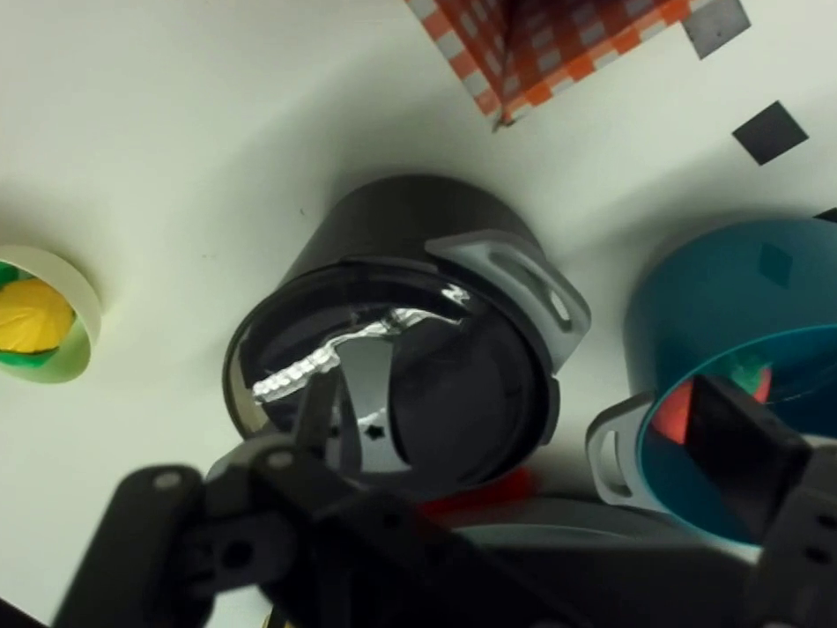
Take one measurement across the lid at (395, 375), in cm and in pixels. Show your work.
True size ≈ 11.0 cm
Opposite edges: (248, 318), (534, 430)
Size in pixels = √((534 - 248)² + (430 - 318)²) = 307 px
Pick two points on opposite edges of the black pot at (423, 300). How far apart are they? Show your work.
True size ≈ 9.9 cm
Opposite edges: (281, 281), (557, 389)
Size in pixels = √((557 - 281)² + (389 - 281)²) = 296 px
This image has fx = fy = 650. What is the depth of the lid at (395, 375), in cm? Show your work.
Depth = focal length × true size / size in pixels = 650 × 11.0 / 307 = 23.3 cm
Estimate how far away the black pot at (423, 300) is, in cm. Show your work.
Depth = focal length × true size / size in pixels = 650 × 9.9 / 296 = 21.7 cm
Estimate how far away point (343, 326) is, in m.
0.21
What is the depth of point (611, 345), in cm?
31.2
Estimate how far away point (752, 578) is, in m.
0.08
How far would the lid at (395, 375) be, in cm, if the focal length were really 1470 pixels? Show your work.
Depth = focal length × true size / size in pixels = 1470 × 11.0 / 307 = 52.7 cm
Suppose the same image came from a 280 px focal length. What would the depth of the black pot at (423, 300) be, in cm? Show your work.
Depth = focal length × true size / size in pixels = 280 × 9.9 / 296 = 9.4 cm
